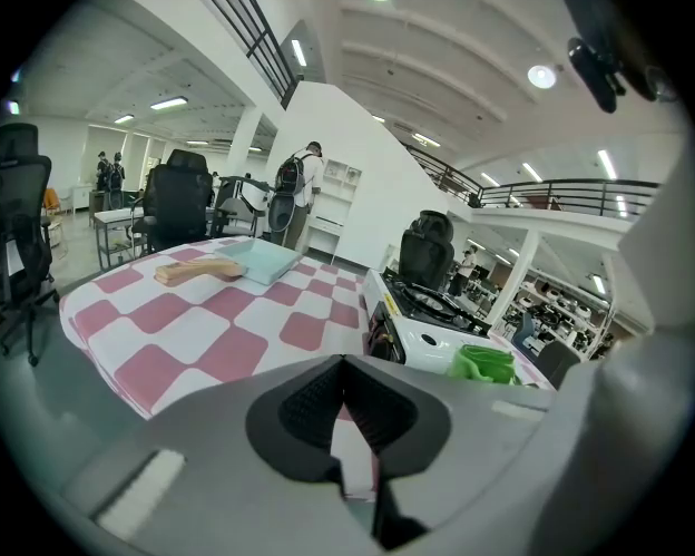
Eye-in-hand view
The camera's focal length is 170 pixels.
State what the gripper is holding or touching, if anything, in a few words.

Nothing, it's empty

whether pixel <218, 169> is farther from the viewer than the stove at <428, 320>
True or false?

true

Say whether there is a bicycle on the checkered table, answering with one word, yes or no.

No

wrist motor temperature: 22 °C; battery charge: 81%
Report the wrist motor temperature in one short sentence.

The wrist motor temperature is 22 °C.

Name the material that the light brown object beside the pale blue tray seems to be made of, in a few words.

It looks like wood

